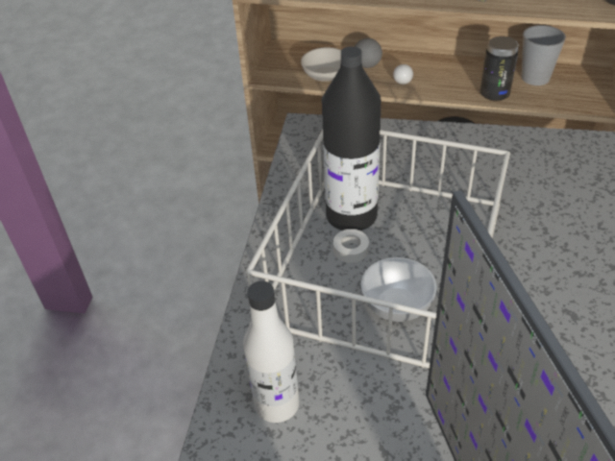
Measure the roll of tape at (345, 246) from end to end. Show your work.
Real size ≈ 5.5 cm
Edges: (333, 246), (368, 246)
Apparent size = 368 − 333 = 35 px
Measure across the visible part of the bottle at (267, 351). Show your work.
Real size ≈ 5.7 cm
Edges: (245, 354), (293, 348)
Apparent size = √((293 − 245)² + (354 − 348)²) = 48 px
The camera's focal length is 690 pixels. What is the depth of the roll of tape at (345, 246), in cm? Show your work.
Depth = focal length × real size ÷ apparent size = 690 × 5.5 ÷ 35 = 108.4 cm
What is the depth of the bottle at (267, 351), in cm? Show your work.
Depth = focal length × real size ÷ apparent size = 690 × 5.7 ÷ 48 = 81.9 cm
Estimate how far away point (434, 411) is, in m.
0.772
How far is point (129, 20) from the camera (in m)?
3.145
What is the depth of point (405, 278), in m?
1.055
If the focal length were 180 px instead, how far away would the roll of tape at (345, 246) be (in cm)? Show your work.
Depth = focal length × real size ÷ apparent size = 180 × 5.5 ÷ 35 = 28.3 cm
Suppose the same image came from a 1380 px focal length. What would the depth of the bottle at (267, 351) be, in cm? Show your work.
Depth = focal length × real size ÷ apparent size = 1380 × 5.7 ÷ 48 = 163.9 cm
